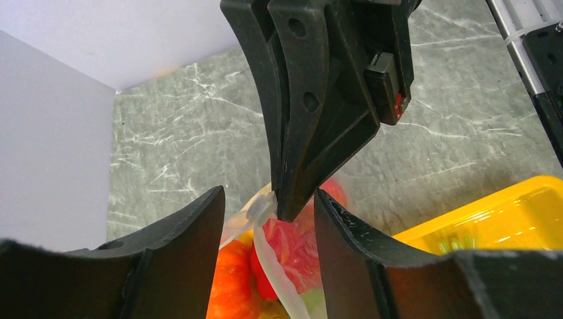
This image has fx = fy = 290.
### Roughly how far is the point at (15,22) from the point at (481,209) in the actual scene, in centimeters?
69.6

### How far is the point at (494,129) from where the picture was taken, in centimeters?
35.5

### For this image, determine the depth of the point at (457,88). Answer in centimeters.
38.2

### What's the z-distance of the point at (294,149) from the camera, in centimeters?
14.4

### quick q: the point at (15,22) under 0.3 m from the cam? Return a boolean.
False

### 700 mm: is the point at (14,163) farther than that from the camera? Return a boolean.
False

